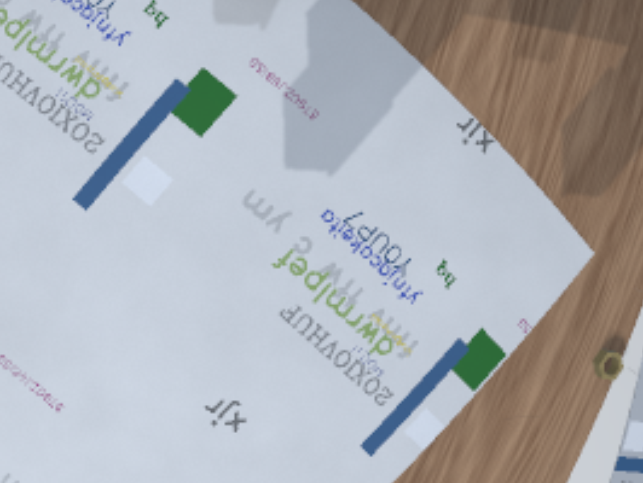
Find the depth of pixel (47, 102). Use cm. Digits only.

20.2

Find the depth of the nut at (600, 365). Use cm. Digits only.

23.8

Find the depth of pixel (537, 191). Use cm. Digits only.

23.4

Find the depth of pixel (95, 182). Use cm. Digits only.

20.7

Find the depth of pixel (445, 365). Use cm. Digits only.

23.2

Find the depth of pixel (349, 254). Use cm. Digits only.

22.3

